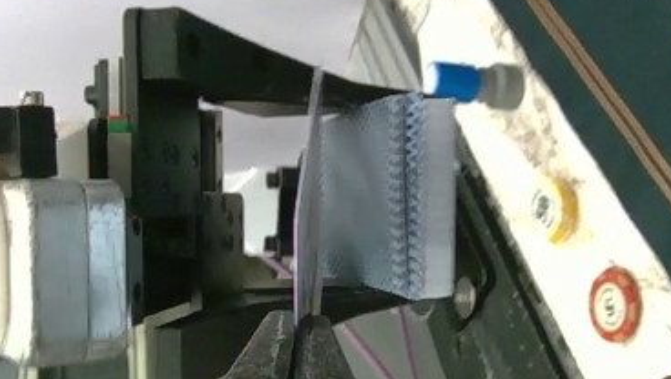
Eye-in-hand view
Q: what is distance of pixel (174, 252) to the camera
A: 27.0cm
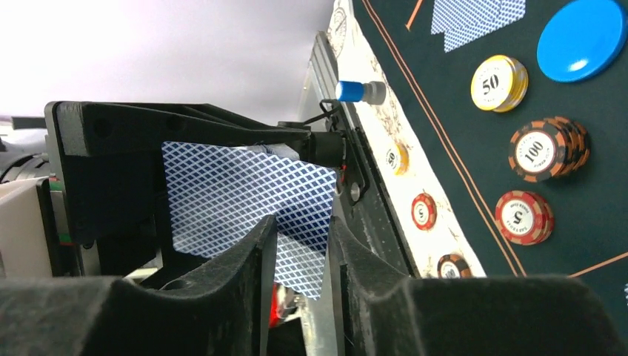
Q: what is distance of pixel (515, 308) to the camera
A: 3.2cm
